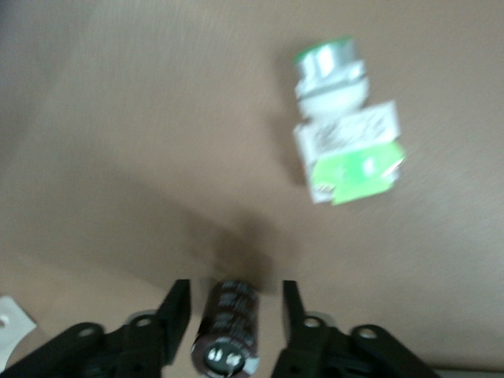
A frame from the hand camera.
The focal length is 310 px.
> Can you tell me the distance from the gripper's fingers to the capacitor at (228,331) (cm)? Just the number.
3.1
